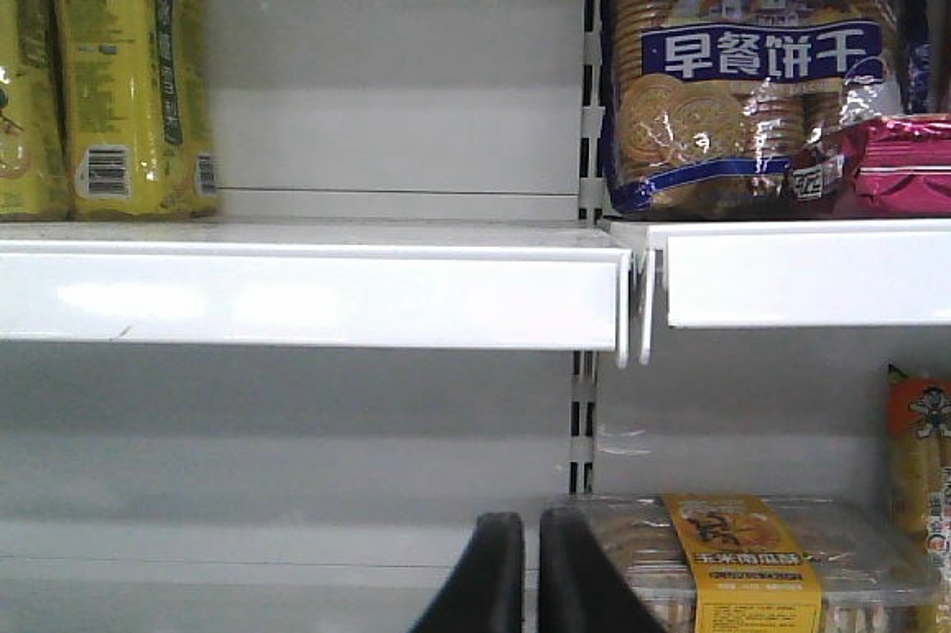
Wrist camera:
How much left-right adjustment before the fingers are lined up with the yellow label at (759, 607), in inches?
5.6 inches to the right
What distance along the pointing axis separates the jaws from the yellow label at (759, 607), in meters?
0.296 meters
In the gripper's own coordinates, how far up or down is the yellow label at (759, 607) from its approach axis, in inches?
9.2 inches down
